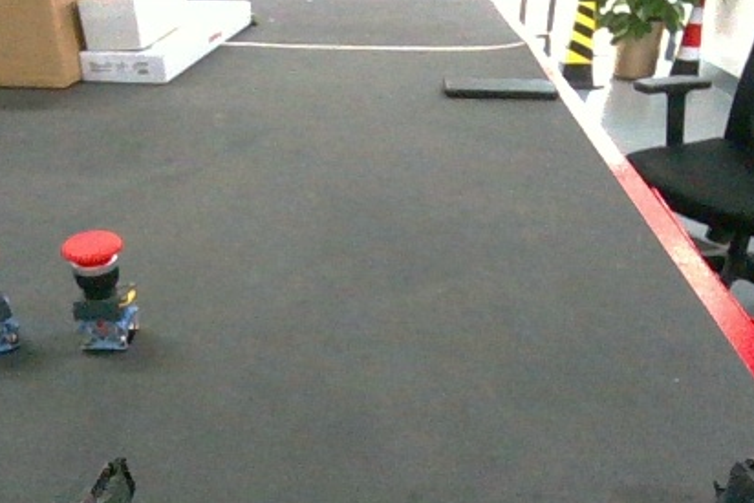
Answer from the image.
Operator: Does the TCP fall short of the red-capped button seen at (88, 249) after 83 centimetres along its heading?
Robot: No.
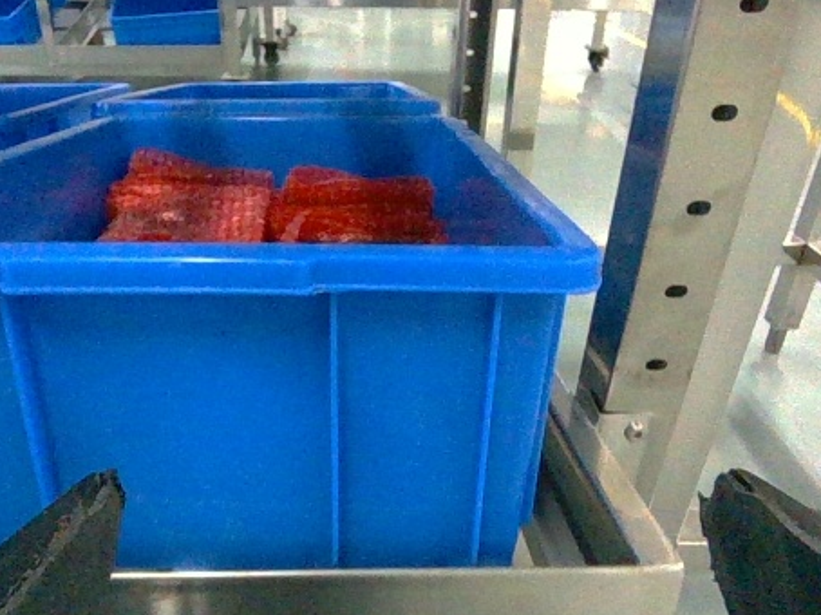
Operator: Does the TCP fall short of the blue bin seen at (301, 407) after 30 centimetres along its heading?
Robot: No.
